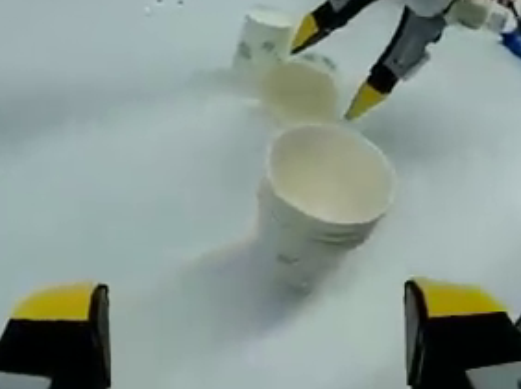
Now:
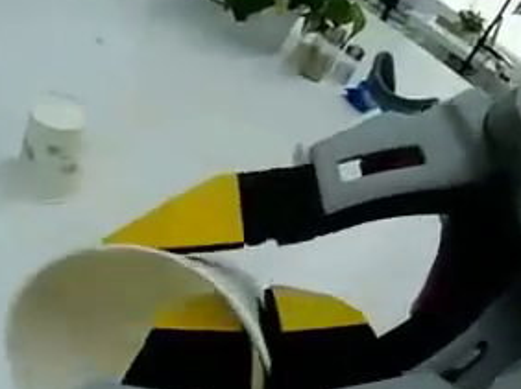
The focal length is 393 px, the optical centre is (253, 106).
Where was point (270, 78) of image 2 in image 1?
hidden
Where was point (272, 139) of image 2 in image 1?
[442, 66]
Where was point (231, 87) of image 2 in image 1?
hidden
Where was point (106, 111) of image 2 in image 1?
hidden
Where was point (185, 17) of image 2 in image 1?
out of view
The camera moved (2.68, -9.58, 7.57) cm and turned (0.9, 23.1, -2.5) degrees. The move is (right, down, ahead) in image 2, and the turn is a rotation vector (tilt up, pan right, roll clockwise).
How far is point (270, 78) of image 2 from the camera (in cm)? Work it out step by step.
Same point in image 1: hidden, so can't triangulate
Depth by eye ≈ 76.1 cm
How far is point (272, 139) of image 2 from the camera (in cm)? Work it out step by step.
Same point in image 1: (442, 66)
Lens distortion: too large to triangulate
Depth by eye ≈ 58.4 cm
